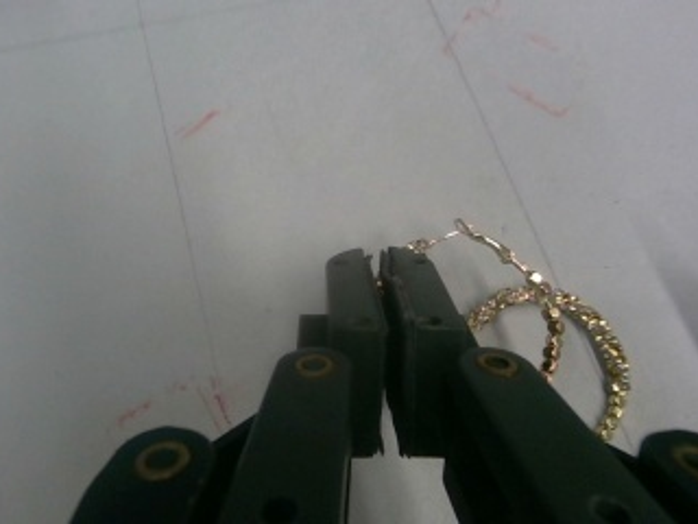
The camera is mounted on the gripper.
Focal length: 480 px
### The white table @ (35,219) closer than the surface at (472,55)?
Yes

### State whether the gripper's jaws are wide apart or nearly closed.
The gripper's jaws are nearly closed.

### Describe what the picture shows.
A dark robotic gripper reaches over a white surface with faint lines and red marks, next to gold beaded hoop-shaped jewelry.

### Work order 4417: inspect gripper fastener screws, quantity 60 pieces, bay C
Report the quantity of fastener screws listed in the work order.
The work order lists 60 pieces.

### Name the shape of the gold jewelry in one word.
Hoop

